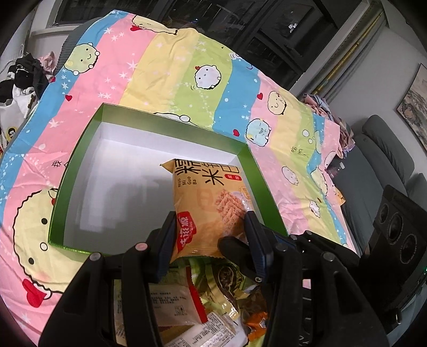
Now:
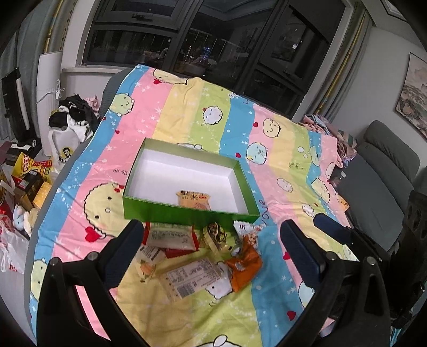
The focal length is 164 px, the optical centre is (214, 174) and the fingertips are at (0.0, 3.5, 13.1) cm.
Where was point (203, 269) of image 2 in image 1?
[211, 332]
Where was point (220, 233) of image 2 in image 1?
[236, 280]
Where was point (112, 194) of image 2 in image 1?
[48, 213]
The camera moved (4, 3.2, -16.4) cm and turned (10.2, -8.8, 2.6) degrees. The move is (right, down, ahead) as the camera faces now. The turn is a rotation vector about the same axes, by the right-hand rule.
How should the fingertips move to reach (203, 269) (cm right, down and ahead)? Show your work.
Match in image 1: (211, 332)
Lens distortion: too large to triangulate
Estimated depth ≈ 24.9 cm
Right of the camera ≈ -1.8 cm
Down from the camera ≈ 16.5 cm
From the fingertips = (right, down, depth) − fingertips = (-1.8, 16.5, 24.9) − (0.0, 3.5, 13.1) = (-1.8, 13.0, 11.8) cm
Would the fingertips close on that exact spot? no
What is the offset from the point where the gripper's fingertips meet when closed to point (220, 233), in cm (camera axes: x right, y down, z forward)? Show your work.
Match in image 1: (236, 280)
Lens distortion: too large to triangulate
Estimated depth ≈ 28.8 cm
Right of the camera ≈ 1.3 cm
Down from the camera ≈ 10.8 cm
From the fingertips = (right, down, depth) − fingertips = (1.3, 10.8, 28.8) − (0.0, 3.5, 13.1) = (1.3, 7.3, 15.7) cm
Would the fingertips close on that exact spot? no
